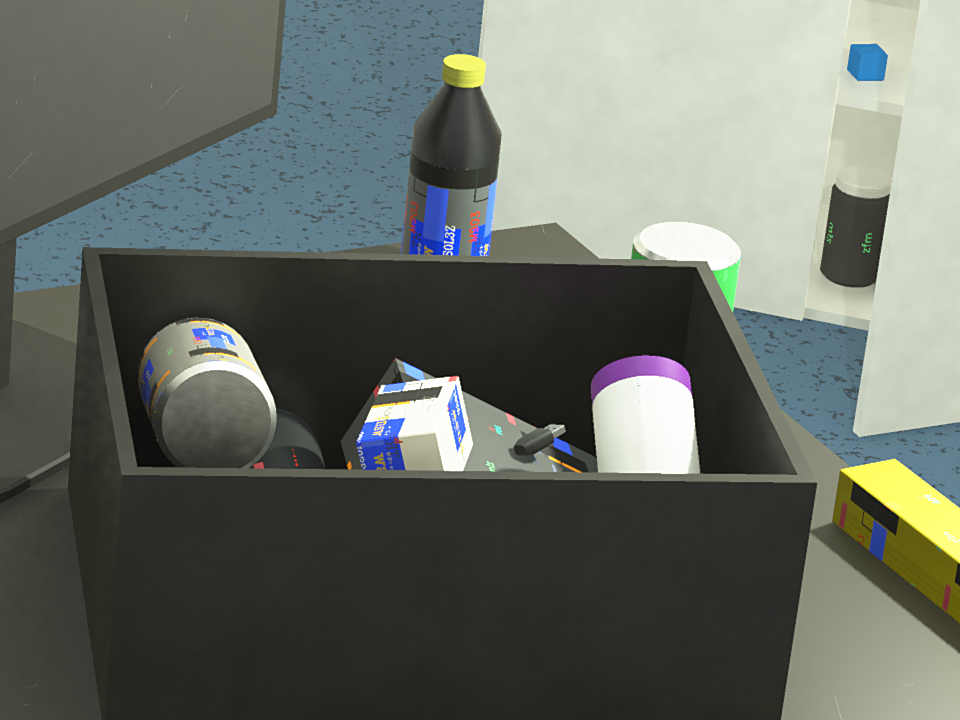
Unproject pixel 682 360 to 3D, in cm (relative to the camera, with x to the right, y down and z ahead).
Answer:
(13.1, 0.0, 257.2)

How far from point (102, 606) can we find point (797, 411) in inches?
84.76

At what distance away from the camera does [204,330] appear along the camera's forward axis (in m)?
2.46

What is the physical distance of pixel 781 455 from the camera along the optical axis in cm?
233.2

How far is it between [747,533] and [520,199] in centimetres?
234.4

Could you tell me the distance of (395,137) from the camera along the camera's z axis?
4.97 meters

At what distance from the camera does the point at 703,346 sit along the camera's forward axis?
2521 millimetres

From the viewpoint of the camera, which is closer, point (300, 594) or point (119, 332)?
point (300, 594)

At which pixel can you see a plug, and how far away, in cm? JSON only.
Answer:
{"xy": [538, 440], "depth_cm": 244.6}

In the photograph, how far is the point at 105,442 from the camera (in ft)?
7.58

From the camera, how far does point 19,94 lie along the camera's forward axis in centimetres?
253.9

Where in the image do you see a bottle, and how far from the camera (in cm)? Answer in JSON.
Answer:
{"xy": [453, 167], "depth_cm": 281.9}

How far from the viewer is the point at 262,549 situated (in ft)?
7.38

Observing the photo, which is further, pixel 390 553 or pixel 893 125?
pixel 893 125

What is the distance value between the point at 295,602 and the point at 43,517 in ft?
0.99

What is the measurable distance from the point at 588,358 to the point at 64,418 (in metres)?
0.35

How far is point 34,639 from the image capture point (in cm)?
237.8

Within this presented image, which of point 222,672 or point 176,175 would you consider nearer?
point 222,672

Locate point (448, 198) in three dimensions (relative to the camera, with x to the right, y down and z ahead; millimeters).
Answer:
(-22, -115, 2829)
